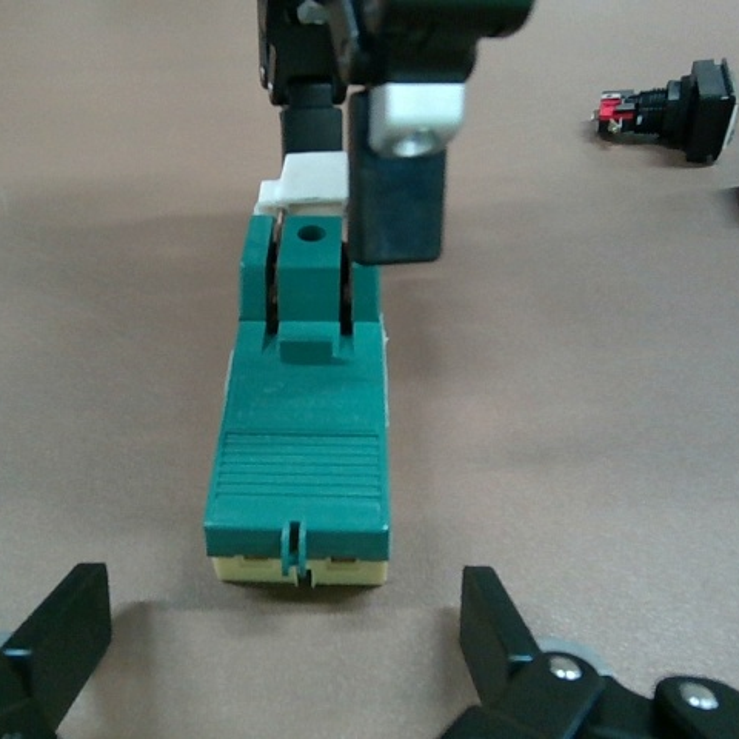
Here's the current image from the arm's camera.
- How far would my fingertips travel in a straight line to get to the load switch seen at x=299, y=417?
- roughly 5.3 centimetres
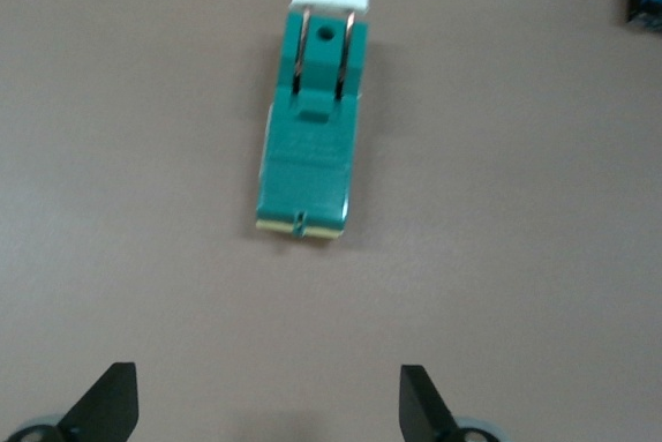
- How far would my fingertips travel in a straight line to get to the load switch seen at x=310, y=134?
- roughly 12.1 centimetres
